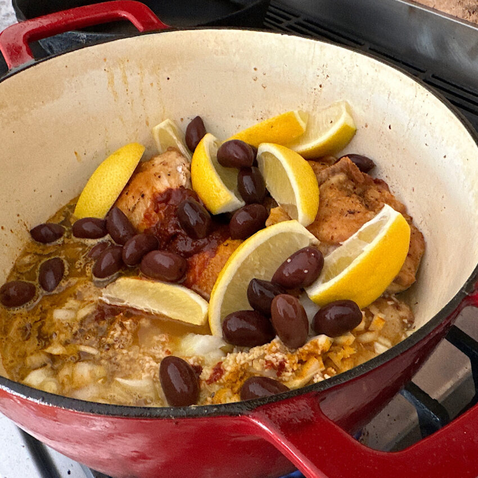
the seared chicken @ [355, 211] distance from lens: 42 cm
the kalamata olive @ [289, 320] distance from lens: 36 cm
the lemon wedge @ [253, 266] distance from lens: 40 cm
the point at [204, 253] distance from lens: 43 cm
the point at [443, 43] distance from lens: 48 cm
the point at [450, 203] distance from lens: 40 cm
